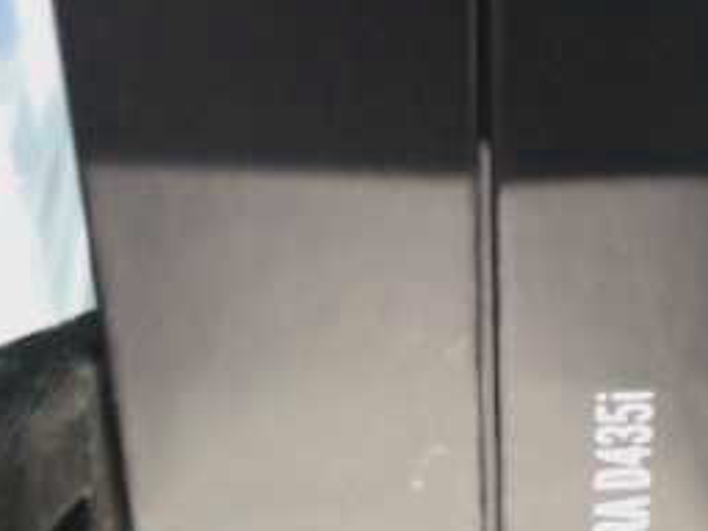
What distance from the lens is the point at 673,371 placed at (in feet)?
0.49

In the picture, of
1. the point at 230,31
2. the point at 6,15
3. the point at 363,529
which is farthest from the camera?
the point at 6,15

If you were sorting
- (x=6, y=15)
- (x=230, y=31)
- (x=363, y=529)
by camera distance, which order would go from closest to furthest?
1. (x=230, y=31)
2. (x=363, y=529)
3. (x=6, y=15)

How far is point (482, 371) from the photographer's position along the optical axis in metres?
0.15

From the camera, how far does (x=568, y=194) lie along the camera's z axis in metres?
0.14

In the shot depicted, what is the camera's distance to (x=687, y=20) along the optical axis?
0.442 ft

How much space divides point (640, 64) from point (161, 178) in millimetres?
39

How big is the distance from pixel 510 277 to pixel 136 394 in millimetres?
33

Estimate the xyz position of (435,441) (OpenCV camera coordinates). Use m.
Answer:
(0.007, 0.015, 0.153)

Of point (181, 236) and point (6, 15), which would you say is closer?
point (181, 236)

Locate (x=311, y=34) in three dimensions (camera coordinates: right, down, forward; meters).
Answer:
(-0.003, -0.018, 0.135)

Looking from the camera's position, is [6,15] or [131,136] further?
[6,15]

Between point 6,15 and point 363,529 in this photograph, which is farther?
point 6,15

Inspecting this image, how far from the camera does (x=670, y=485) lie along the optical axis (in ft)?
0.51

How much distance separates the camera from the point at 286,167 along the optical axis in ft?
0.46

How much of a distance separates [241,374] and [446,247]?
2.1 centimetres

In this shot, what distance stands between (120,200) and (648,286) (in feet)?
0.14

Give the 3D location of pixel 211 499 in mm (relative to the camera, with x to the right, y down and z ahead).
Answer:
(-13, 21, 156)

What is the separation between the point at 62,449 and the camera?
150 mm

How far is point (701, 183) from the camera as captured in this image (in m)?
0.14

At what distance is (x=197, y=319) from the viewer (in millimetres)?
147

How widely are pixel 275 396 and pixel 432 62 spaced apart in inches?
1.30
